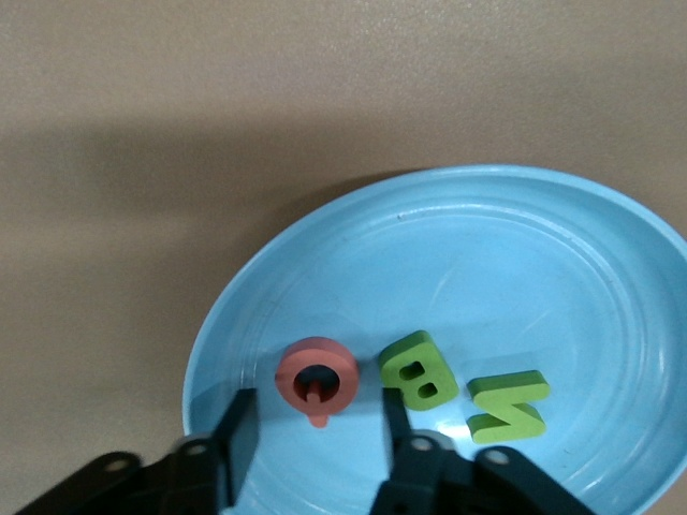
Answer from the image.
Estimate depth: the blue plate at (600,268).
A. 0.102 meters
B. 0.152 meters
B. 0.152 meters
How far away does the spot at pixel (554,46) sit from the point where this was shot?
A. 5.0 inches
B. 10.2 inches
A. 5.0 inches
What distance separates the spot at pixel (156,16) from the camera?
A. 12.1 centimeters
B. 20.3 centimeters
A. 12.1 centimeters
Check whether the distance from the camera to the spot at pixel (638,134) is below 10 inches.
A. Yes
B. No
A. Yes
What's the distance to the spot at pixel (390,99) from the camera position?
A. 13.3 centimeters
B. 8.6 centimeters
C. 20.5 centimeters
A. 13.3 centimeters
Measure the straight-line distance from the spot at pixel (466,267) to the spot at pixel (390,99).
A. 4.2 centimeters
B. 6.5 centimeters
B. 6.5 centimeters
